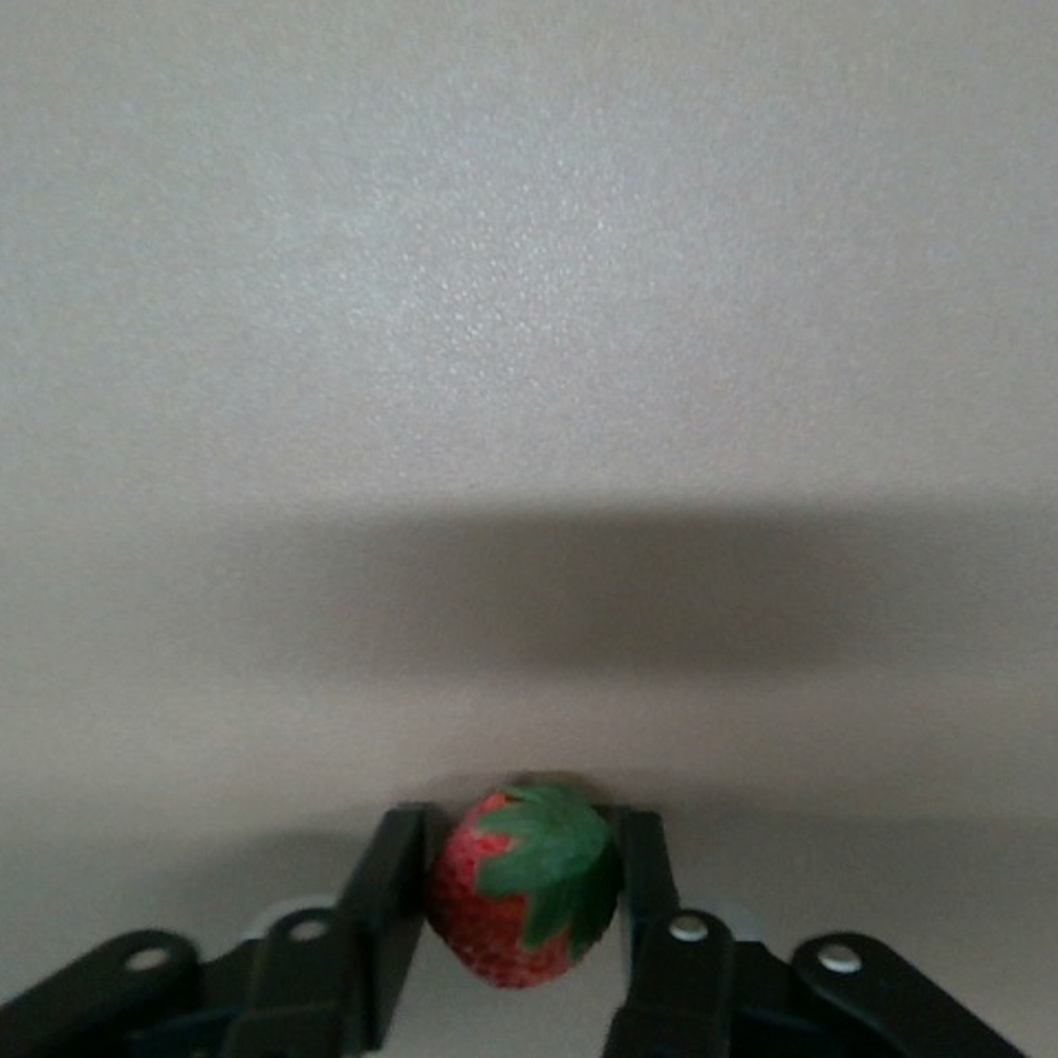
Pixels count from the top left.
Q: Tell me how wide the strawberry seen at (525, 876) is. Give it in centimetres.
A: approx. 3 centimetres
